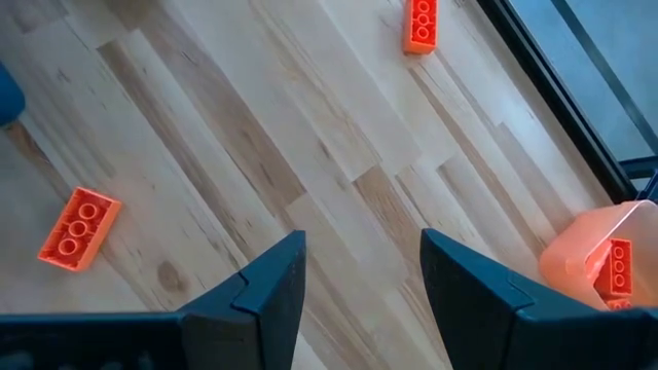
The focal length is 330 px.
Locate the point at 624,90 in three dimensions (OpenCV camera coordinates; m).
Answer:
(1.431, -0.469, 1.642)

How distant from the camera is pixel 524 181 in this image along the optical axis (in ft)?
1.343

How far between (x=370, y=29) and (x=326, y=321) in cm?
32.7

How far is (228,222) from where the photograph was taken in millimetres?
327

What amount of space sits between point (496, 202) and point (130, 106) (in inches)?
16.09

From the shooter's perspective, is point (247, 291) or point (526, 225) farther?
point (526, 225)

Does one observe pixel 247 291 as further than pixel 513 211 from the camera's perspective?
No

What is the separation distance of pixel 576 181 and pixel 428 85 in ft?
0.760

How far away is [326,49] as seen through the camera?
37.2 cm

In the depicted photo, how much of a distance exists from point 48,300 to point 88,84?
197 mm

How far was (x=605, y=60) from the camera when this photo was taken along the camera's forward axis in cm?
163.7

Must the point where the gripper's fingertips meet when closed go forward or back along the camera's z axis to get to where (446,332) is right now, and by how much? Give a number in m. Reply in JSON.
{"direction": "back", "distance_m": 0.022}

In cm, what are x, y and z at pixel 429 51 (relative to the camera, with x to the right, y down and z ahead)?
(10.9, -15.6, 39.0)

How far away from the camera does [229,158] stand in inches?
13.16

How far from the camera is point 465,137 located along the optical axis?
0.398 m

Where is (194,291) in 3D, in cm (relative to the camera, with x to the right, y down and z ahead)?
(-13.3, 10.0, 31.2)

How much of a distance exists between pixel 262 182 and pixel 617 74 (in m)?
2.041

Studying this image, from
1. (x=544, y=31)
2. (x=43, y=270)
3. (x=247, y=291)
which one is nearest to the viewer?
(x=247, y=291)

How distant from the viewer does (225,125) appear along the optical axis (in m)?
0.337

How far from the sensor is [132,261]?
303mm

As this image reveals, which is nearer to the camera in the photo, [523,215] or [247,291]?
[247,291]

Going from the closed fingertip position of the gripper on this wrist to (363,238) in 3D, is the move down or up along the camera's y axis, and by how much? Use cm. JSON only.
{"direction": "down", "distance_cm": 3.8}

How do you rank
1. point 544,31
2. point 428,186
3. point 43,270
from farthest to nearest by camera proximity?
1. point 544,31
2. point 428,186
3. point 43,270

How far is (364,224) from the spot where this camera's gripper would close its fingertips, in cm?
25.1

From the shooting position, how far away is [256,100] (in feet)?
1.140

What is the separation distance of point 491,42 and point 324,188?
28.9 centimetres

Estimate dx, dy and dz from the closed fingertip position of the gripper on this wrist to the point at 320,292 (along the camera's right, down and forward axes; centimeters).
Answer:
(-2.7, 9.0, 23.0)
